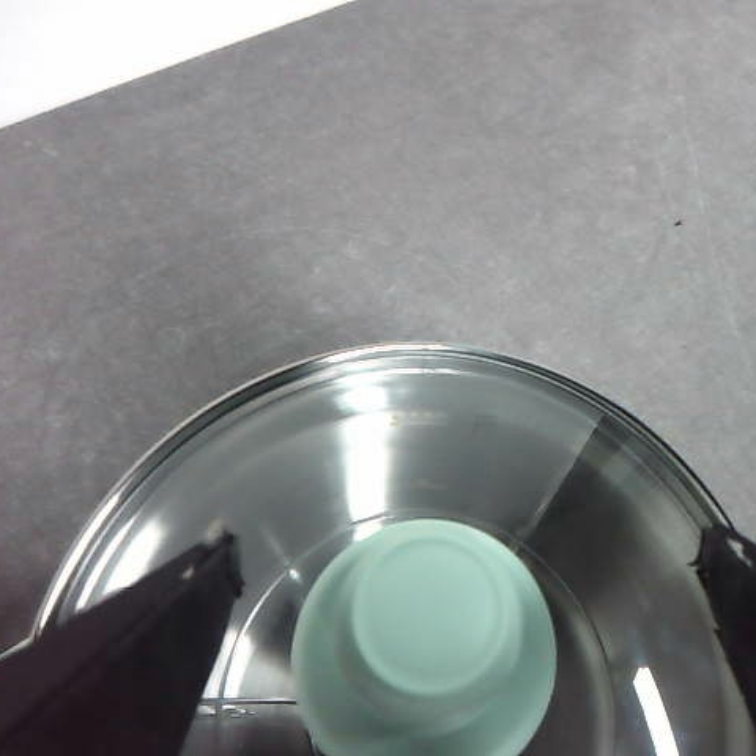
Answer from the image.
1. Can you tell how far the mint knob near x=424, y=629 is from the camera, in cm?
approximately 12 cm
